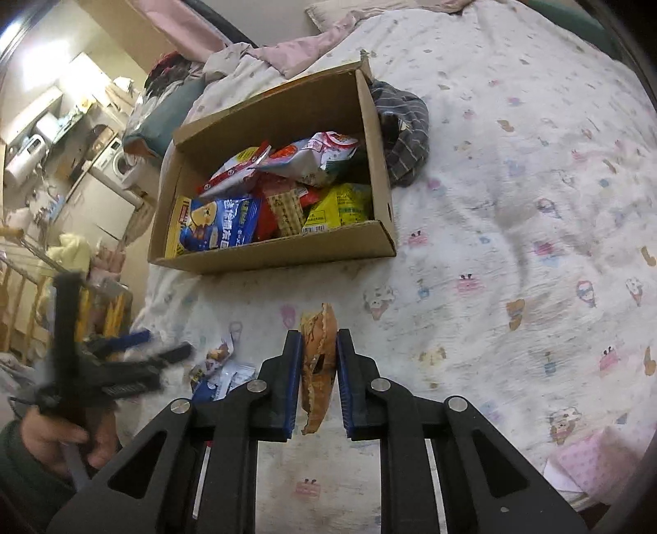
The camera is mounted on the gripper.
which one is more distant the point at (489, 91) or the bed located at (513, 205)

the point at (489, 91)

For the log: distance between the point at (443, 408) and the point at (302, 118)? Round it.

13in

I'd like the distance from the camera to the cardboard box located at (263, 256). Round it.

9in

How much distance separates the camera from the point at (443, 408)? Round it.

3in

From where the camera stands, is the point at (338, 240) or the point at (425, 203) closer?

the point at (338, 240)

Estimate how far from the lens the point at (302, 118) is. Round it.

11in

